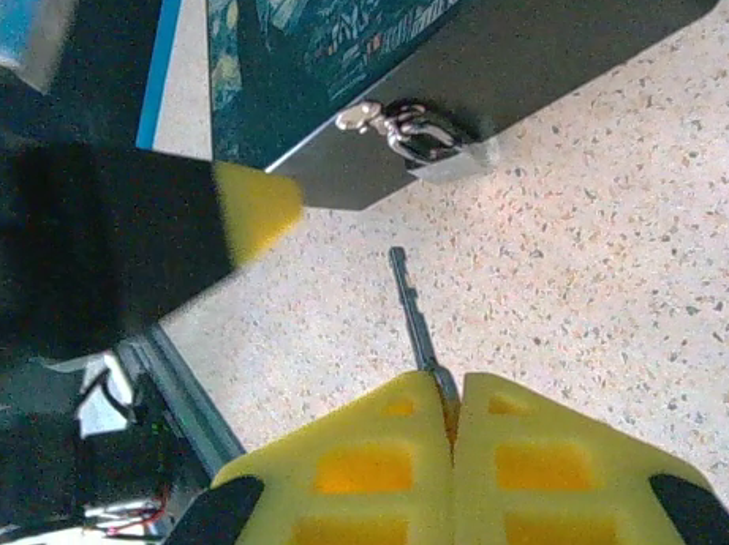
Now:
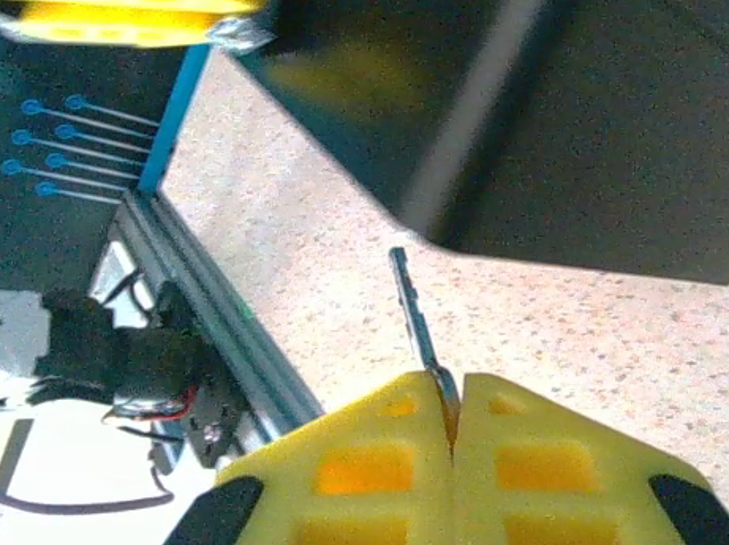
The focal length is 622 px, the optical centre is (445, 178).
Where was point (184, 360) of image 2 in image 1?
[156, 457]
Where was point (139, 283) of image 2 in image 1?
[116, 379]
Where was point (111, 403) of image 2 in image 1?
[83, 522]
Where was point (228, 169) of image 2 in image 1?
hidden
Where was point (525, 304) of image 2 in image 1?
hidden
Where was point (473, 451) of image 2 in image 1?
on the gripper
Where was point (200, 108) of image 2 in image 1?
hidden
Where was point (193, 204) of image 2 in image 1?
hidden
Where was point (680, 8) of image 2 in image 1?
moved
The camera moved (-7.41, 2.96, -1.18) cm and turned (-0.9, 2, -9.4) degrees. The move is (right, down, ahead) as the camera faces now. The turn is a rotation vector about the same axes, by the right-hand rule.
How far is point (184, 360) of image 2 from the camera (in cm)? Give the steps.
In image 1: (156, 457)
Lens distortion: small
With the camera's turn undone = (156, 457) rotated by (0.9, -2, 9.4) degrees = (89, 397)
Parallax in x = 89 − 184 = -95 px
Pixels from centre = 89 − 445 = -356 px
Depth = (focal length × move right − pixels from centre × move ahead) / parallax = (622 × (-7.41) − (-356) × (-1.18)) / (-95) = (-4609.02 − 420.08) / (-95) = -5029.1 / (-95) = 52.9 cm
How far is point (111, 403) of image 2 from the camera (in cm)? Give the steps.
In image 1: (83, 522)
Lens distortion: small
With the camera's turn undone = (83, 522) rotated by (0.9, -2, 9.4) degrees = (5, 451)
Parallax in x = 5 − 111 = -106 px
Pixels from centre = 5 − 445 = -440 px
Depth = (focal length × move right − pixels from centre × move ahead) / parallax = (622 × (-7.41) − (-440) × (-1.18)) / (-106) = (-4609.02 − 519.2) / (-106) = -5128.22 / (-106) = 48.4 cm
